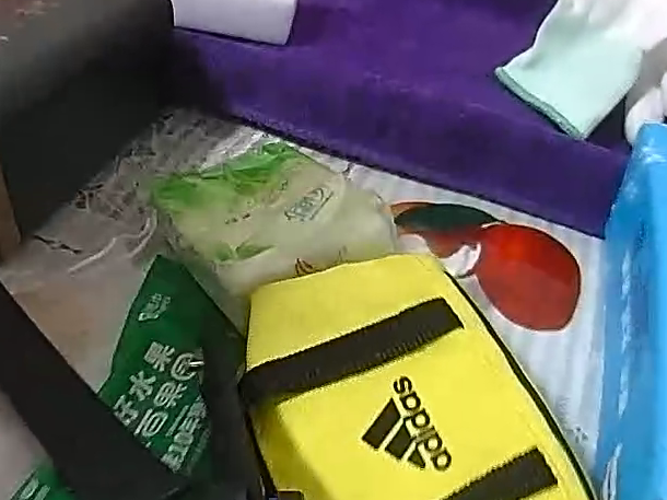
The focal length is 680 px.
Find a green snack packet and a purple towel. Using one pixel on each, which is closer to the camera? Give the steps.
Green snack packet: at (275, 214), depth ≈ 19.6 cm
Purple towel: at (408, 86), depth ≈ 24.4 cm
Comparison: 19.6 < 24.4
Closer: green snack packet
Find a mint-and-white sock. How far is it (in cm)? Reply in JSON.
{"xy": [604, 60], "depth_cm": 27.0}
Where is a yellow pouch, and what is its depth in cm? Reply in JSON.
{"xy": [417, 437], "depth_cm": 15.3}
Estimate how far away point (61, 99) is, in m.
0.221
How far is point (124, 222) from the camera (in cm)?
24.8
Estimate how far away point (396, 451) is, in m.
0.153
